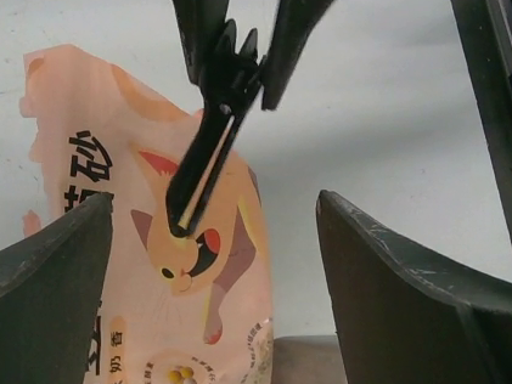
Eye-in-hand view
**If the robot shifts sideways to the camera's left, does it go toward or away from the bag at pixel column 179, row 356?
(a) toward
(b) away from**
(a) toward

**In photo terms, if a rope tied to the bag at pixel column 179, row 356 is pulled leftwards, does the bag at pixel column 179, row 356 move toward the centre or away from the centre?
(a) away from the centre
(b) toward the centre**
(a) away from the centre

